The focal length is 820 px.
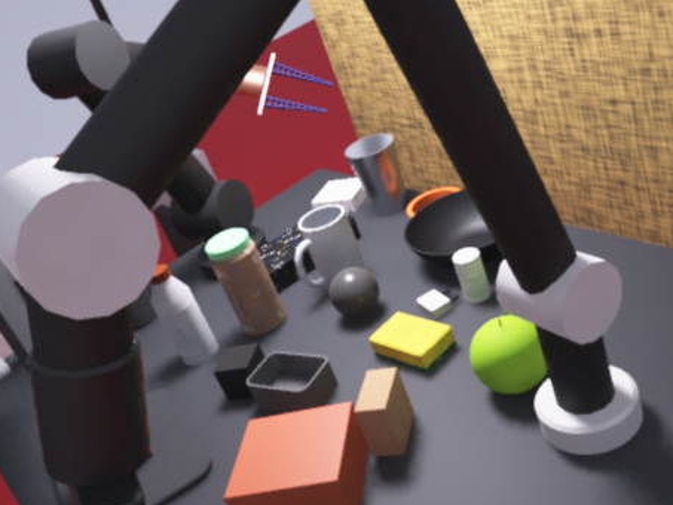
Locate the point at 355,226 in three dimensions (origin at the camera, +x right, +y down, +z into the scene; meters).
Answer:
(0.031, -0.040, 1.280)

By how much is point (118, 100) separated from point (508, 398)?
1.834 ft

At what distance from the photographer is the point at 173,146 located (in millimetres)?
458

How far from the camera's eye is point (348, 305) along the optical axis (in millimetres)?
1060

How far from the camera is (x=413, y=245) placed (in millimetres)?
1134

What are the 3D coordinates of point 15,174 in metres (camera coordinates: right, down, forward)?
(-0.178, -0.043, 0.464)

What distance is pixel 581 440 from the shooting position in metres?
0.745

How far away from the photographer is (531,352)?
2.693 feet

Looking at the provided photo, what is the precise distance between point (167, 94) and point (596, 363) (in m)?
0.466

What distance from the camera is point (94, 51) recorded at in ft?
3.549

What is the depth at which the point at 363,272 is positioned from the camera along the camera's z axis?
1073mm

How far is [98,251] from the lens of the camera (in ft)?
1.410

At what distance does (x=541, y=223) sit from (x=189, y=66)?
0.320m

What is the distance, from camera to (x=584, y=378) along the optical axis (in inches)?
28.81

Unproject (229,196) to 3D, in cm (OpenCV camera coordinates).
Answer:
(-16.6, -8.7, 129.0)
